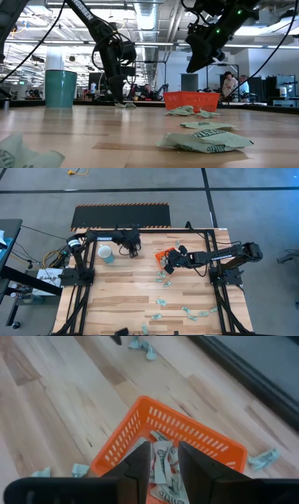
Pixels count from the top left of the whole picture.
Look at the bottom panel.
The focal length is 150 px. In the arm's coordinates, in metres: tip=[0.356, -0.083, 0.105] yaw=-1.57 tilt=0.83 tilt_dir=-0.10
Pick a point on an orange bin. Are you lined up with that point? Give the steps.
Orange bin: pixel (187, 424)
Spot straight below the gripper: (147, 471)
Gap right in the image ≈ 0.047 m
Gap up in the image ≈ 0.053 m
Image right, in the arm's axes = (cos(yaw), sin(yaw)) = (cos(-1.57), sin(-1.57)) = (0.001, -1.000)
Image up, in the arm's axes = (-sin(yaw), cos(yaw)) = (1.000, 0.001)
Move = gap right × image right + gap up × image up = 0.047 × (0.001, -1.000) + 0.053 × (1.000, 0.001) = (0.053, -0.047) m
New position = tip + move = (0.356, -0.083) + (0.053, -0.047) = (0.409, -0.130) m
Distance to move = √(0.053² + (-0.047)²) = 0.071 m
Lined up (within 0.02 m)? 0.071 ≥ 0.02, so no
